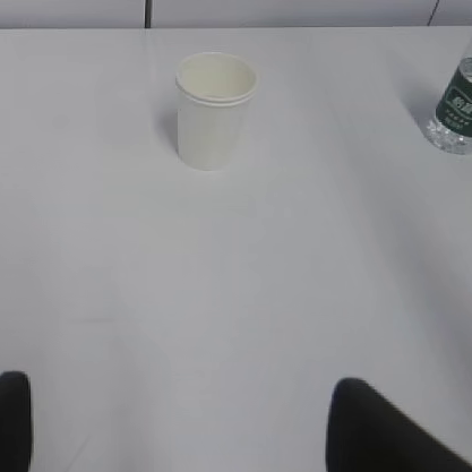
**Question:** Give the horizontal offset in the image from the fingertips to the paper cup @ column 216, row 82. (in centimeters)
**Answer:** Approximately 3cm to the right.

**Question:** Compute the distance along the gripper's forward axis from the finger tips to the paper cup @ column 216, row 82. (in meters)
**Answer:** About 0.43m along the axis.

